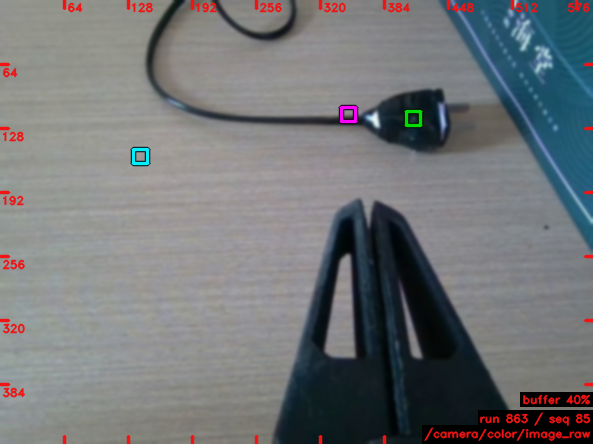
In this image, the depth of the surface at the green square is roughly 25.4 cm.
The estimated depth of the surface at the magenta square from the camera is 28.0 cm.
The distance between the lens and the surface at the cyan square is 26.6 cm.
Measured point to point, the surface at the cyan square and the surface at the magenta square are 12.3 cm apart.
